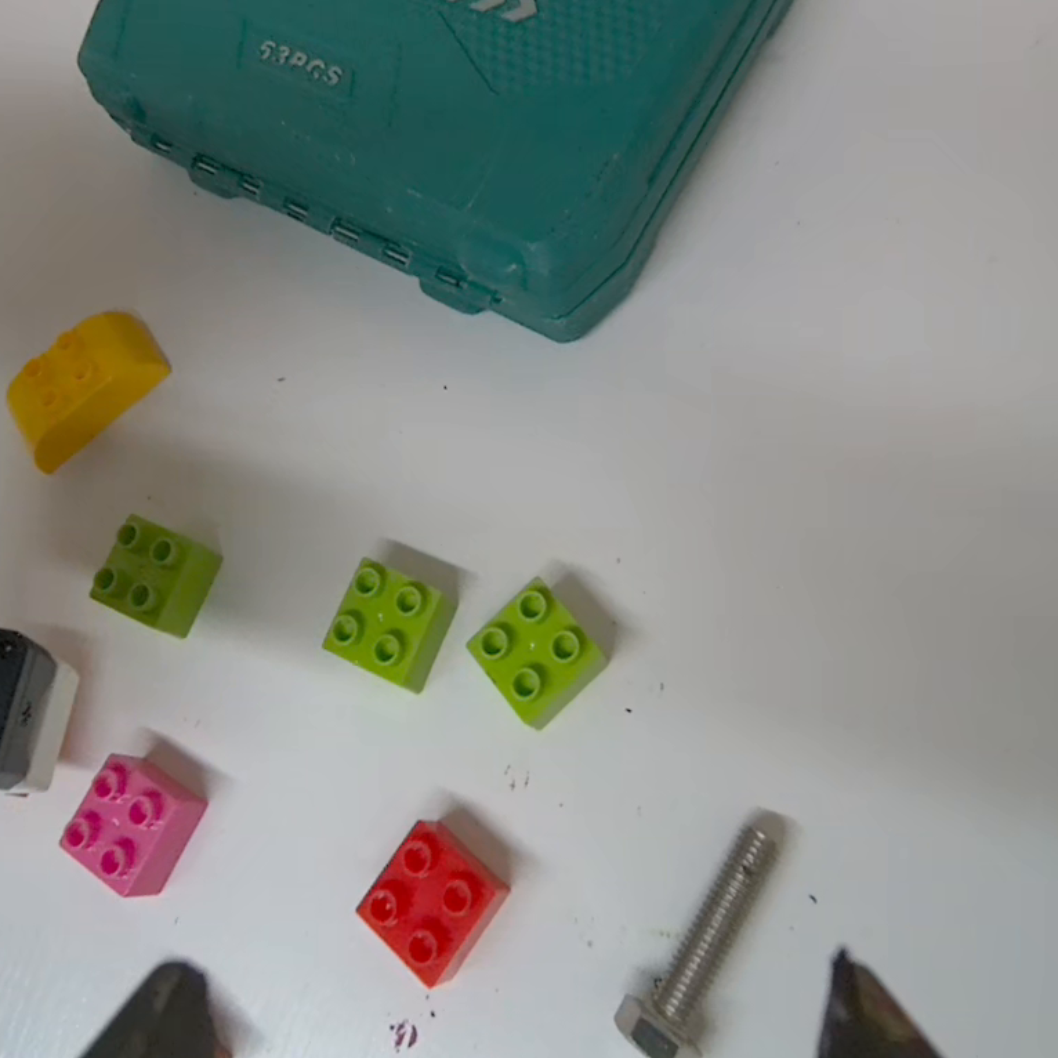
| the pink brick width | 3.8cm |
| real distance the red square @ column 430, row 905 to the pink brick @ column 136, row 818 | 10.3cm |
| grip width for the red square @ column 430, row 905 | 3.3cm |
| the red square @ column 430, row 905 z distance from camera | 27.6cm |
